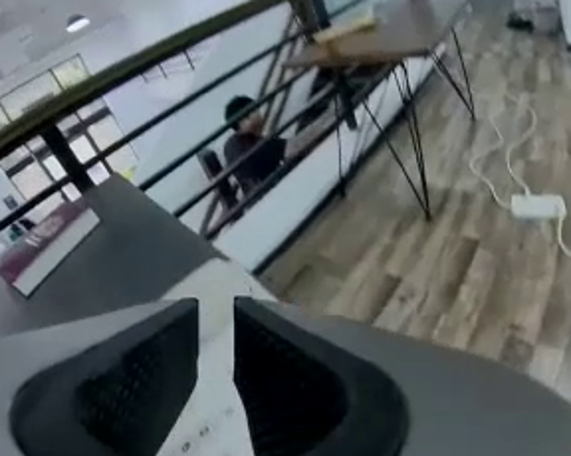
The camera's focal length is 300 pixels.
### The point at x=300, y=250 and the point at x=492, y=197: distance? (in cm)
92.3 cm

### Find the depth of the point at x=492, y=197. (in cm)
131.0 cm

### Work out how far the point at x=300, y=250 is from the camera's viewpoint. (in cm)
143.0 cm

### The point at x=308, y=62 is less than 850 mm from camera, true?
No

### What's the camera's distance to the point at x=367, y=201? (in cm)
153.0 cm

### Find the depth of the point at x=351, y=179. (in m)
1.676 m

